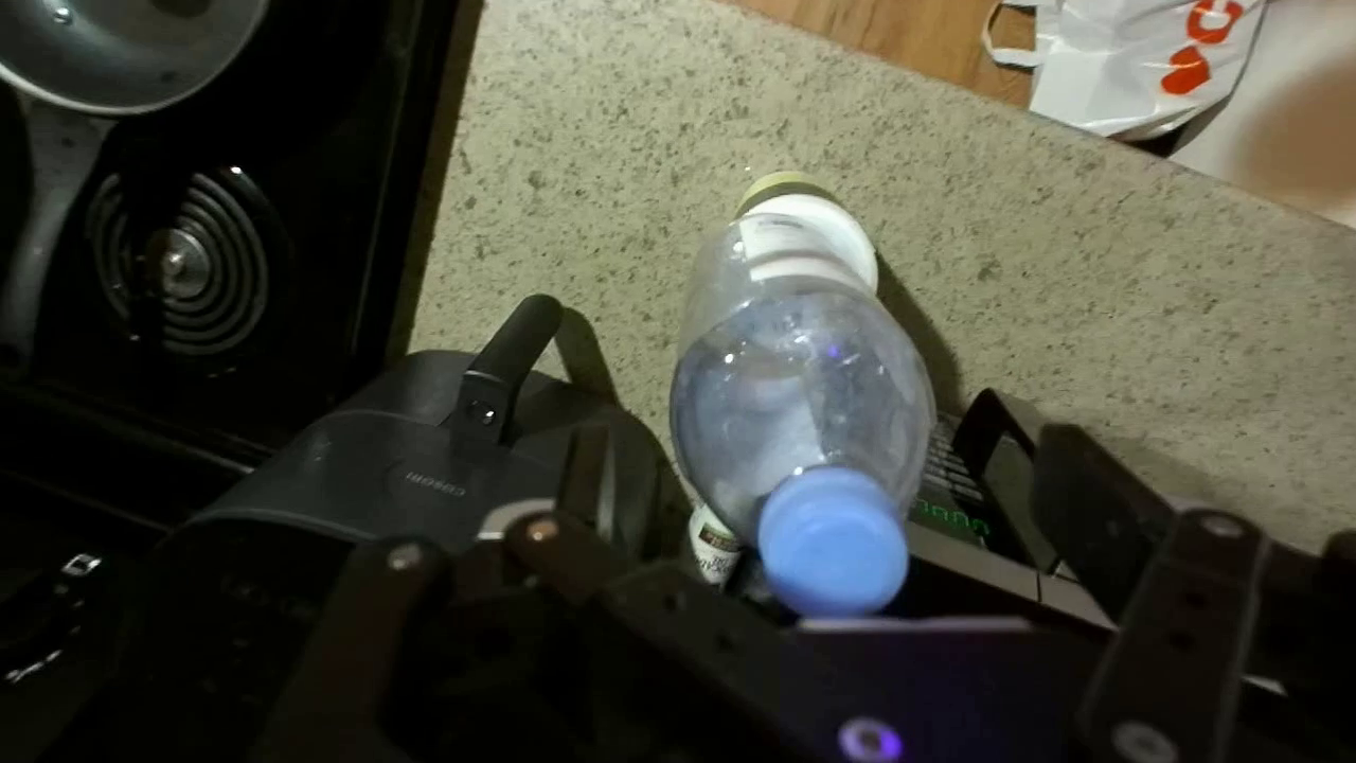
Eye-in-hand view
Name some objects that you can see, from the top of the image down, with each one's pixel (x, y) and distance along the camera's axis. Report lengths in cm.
metal frying pan: [76, 67], 50.7 cm
white plastic bag: [1122, 69], 112.5 cm
black electric stove: [231, 262], 58.2 cm

